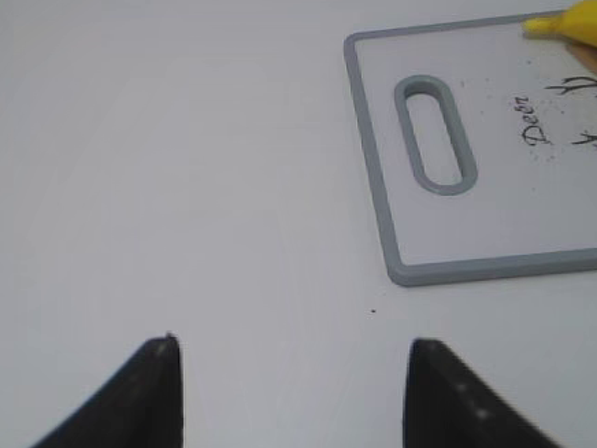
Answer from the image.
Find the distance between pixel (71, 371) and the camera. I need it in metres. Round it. 0.37
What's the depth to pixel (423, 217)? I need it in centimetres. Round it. 41
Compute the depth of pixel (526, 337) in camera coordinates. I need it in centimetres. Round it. 37
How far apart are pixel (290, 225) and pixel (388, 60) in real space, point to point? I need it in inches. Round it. 6
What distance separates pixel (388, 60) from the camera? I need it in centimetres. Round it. 50
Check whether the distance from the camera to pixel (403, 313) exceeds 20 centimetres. Yes
